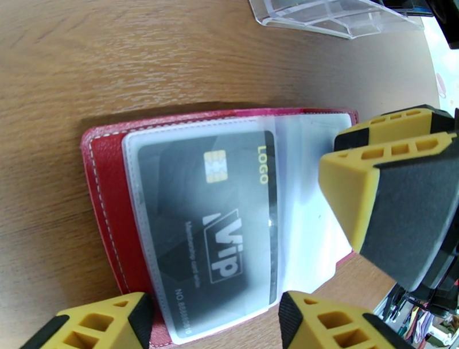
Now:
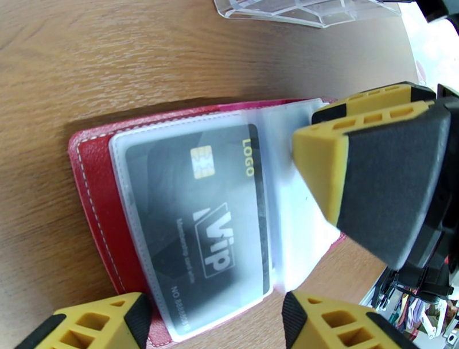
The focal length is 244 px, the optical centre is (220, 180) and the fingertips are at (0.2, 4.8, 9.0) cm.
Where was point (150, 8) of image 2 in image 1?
[192, 11]
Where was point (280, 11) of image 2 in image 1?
[313, 21]
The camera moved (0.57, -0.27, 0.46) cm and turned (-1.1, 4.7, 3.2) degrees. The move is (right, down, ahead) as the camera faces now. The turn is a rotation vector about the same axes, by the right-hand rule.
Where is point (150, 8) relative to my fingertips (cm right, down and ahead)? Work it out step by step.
In image 1: (192, 11)
Lens distortion: too large to triangulate
Depth ~ 7.4 cm
Right of the camera ~ -2.8 cm
Down from the camera ~ -6.8 cm
Offset = (right, down, depth) - fingertips = (-2.8, -6.8, 7.4) - (0.2, 4.8, 9.0) = (-3.0, -11.6, -1.6) cm
Would closing now pinch that exact spot? no
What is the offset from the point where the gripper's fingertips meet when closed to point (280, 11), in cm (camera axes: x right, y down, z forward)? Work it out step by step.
In image 1: (313, 21)
Lens distortion: small
With the camera's turn undone = (313, 21) rotated by (1.1, -4.7, -3.2) degrees = (283, 14)
Parallax in x = 283 - 280 = 3 px, too small to triangulate
Depth ~ 9.5 cm
Right of the camera ~ 3.0 cm
Down from the camera ~ -8.5 cm
Offset = (right, down, depth) - fingertips = (3.0, -8.5, 9.5) - (0.2, 4.8, 9.0) = (2.8, -13.3, 0.5) cm
Would closing now pinch that exact spot? no
